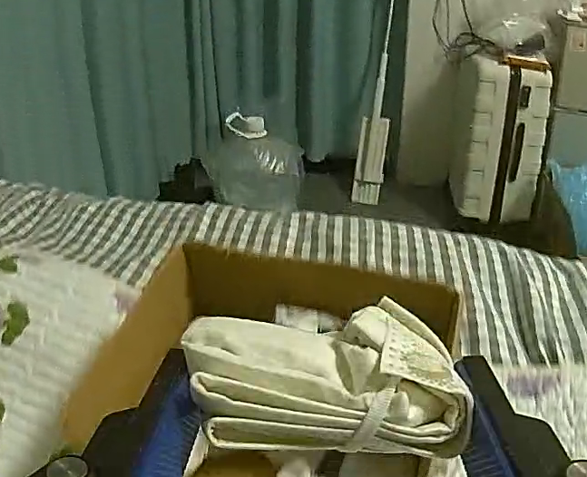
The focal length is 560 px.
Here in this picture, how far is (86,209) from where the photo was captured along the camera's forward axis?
0.688 meters

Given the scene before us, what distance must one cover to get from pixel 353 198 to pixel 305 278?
1806 millimetres

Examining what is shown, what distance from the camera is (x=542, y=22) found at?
163.7cm

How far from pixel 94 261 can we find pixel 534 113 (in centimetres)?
149.9

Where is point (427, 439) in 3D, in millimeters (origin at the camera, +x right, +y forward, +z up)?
(26, 102, -39)

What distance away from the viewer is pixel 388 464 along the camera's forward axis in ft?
1.171

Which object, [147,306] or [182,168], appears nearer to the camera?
[147,306]

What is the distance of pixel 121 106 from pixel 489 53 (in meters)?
1.239

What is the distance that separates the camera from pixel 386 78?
2115mm

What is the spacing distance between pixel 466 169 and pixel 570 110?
0.409 metres

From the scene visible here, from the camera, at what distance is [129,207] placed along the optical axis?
0.697 meters

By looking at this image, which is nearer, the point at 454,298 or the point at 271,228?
the point at 454,298

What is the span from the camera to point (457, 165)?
1939 mm

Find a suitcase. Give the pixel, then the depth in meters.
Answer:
[496, 136], 1.710 meters

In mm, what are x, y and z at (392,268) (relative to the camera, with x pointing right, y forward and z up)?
(102, 576, -32)

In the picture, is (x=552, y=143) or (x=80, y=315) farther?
(x=552, y=143)

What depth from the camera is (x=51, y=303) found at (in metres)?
0.497

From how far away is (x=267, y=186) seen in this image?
1708mm

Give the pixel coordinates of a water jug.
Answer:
(254, 162)
